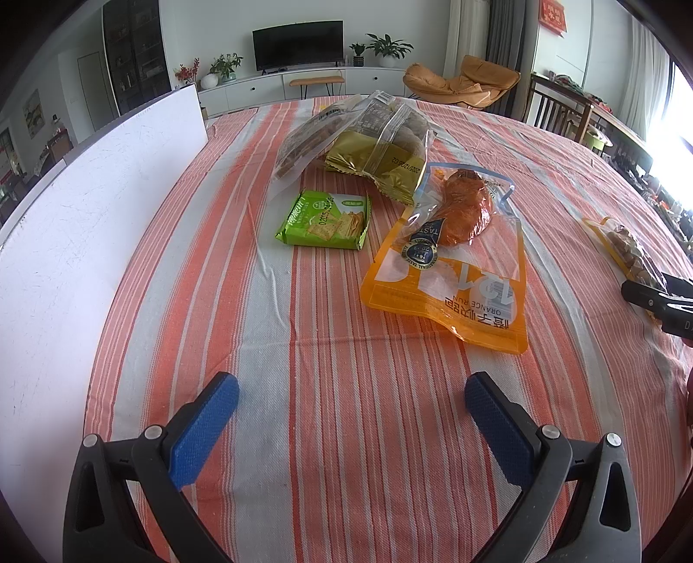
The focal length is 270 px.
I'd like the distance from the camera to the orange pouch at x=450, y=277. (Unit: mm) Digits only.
139

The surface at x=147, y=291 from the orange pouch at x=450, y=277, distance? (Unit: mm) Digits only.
193

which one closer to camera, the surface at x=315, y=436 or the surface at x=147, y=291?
surface at x=315, y=436

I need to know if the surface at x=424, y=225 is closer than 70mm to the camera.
no

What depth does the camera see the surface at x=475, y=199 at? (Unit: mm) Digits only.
161

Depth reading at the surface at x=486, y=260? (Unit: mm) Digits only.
155

